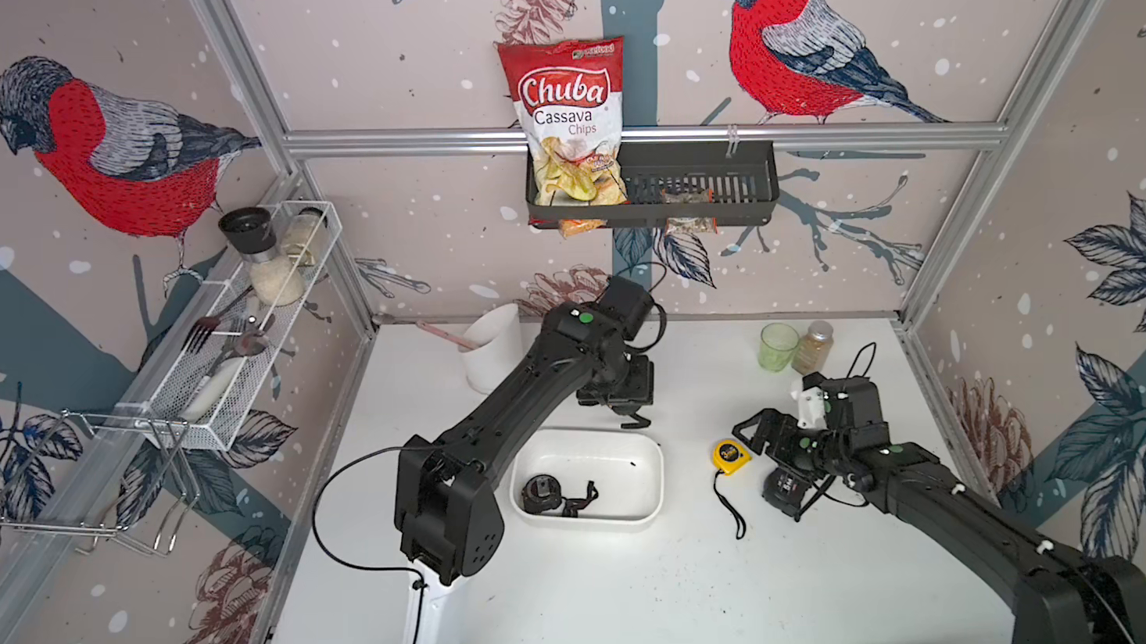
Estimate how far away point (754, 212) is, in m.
0.939
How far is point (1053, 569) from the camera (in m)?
0.454
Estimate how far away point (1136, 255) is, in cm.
73.2
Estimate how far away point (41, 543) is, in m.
0.535
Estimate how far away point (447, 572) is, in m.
0.544
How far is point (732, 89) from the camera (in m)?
0.925
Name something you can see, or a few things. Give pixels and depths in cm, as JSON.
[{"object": "red cassava chips bag", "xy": [570, 89], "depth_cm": 82.9}, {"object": "metal spoon", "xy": [248, 342], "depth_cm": 71.9}, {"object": "white wire rack", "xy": [202, 388], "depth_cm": 70.3}, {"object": "green plastic cup", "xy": [778, 341], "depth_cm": 115.0}, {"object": "black lid jar", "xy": [275, 281], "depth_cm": 79.2}, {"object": "pink utensil handle", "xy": [470, 344], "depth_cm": 107.6}]
